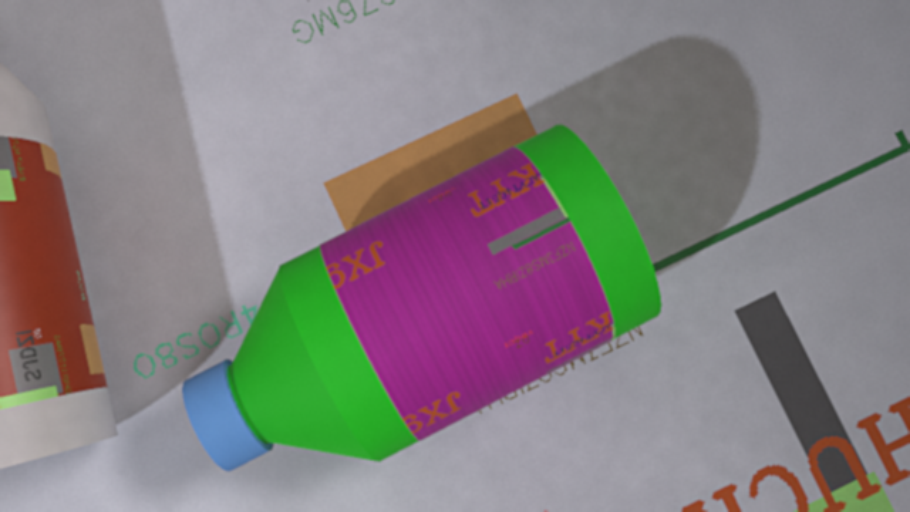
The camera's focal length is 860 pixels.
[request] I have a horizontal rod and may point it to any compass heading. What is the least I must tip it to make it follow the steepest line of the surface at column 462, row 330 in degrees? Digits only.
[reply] 17
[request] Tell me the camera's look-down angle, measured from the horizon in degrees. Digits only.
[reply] 85
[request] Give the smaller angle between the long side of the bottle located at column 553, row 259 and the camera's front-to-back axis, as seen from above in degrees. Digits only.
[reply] 58
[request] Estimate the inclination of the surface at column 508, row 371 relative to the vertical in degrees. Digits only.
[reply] 38
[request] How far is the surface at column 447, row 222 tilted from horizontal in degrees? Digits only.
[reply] 34
